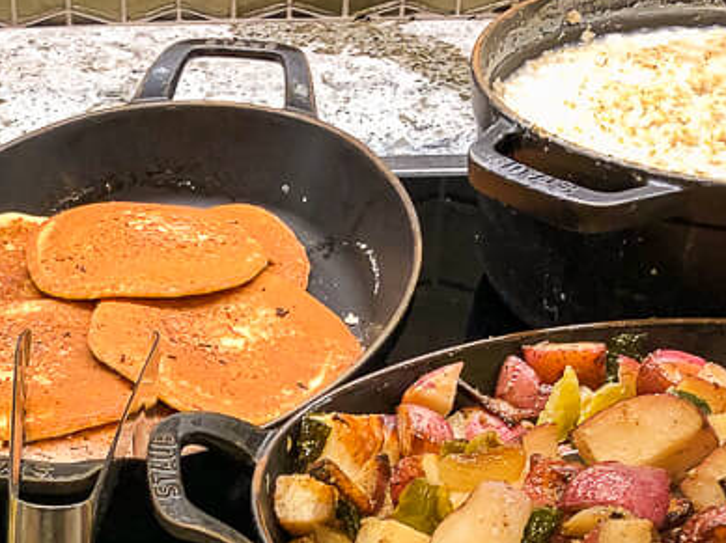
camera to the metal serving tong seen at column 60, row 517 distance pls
About 80.2 cm
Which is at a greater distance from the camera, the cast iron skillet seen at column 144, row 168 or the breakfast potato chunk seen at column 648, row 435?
The cast iron skillet
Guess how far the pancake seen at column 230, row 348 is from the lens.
About 102.2 cm
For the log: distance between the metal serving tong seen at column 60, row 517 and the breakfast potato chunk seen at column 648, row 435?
About 24.4 cm
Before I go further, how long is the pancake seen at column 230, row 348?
About 13.4 cm
